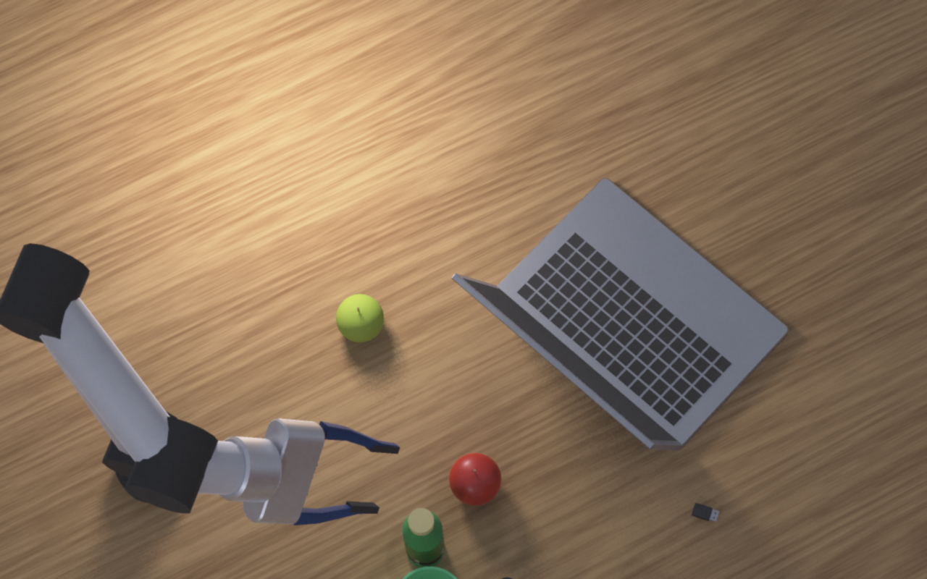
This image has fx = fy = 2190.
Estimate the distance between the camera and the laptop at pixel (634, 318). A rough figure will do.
276 cm.
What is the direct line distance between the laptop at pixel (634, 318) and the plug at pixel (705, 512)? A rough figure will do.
27 cm.
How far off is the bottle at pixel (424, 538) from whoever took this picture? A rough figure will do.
256 cm.
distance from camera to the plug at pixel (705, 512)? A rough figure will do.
268 cm.
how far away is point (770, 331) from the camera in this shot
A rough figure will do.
275 cm.
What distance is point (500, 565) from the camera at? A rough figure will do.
267 cm.
